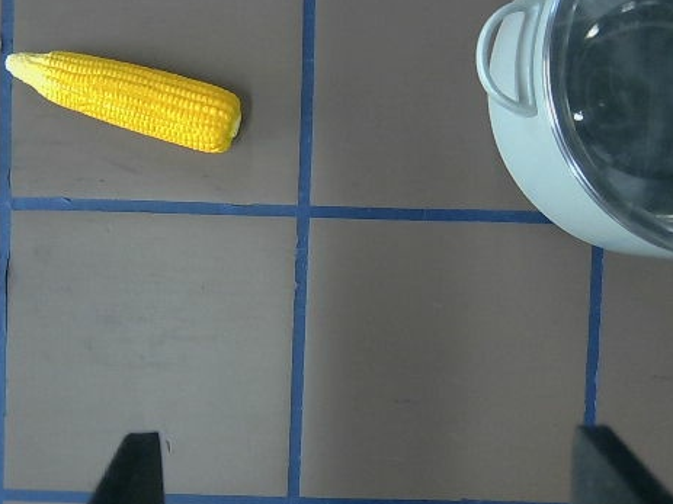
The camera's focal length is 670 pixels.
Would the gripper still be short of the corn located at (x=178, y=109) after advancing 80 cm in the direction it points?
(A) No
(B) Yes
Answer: (A) No
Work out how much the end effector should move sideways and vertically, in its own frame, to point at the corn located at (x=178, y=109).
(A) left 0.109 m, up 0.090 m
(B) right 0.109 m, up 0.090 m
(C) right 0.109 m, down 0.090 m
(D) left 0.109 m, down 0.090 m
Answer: (A) left 0.109 m, up 0.090 m
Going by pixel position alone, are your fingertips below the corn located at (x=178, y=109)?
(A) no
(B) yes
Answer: (B) yes
